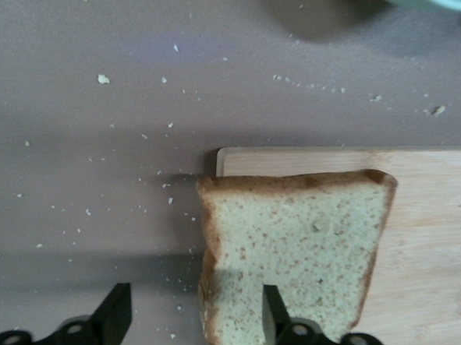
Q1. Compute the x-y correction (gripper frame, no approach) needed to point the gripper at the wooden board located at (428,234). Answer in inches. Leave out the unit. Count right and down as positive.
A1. +6.4, -0.8

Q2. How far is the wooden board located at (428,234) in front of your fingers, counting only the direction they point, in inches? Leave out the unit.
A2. 2.1

